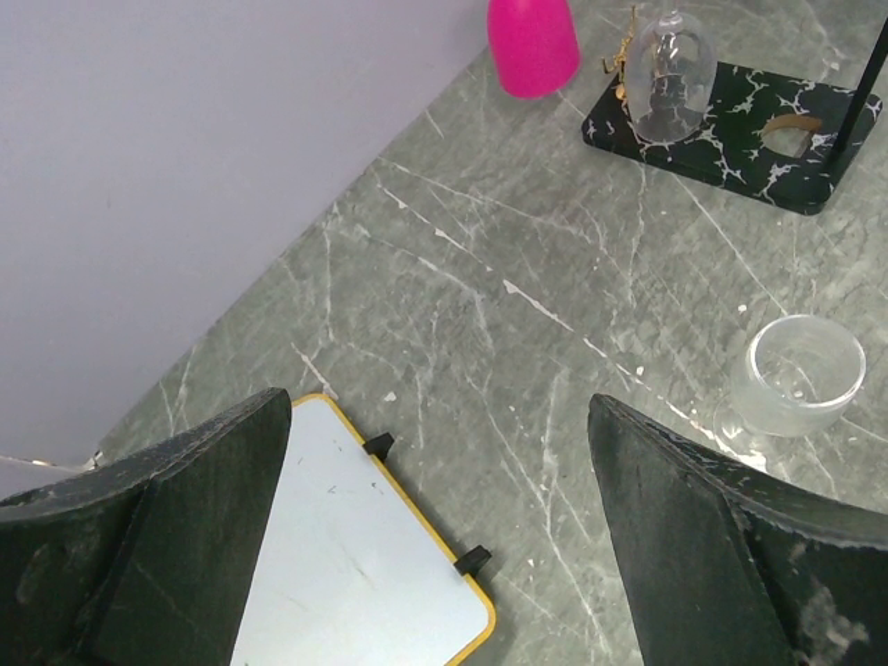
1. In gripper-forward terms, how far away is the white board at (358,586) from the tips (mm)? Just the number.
51
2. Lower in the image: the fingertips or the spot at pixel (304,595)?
the spot at pixel (304,595)
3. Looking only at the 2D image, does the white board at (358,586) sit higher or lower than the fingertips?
lower
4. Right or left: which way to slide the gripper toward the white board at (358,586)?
left
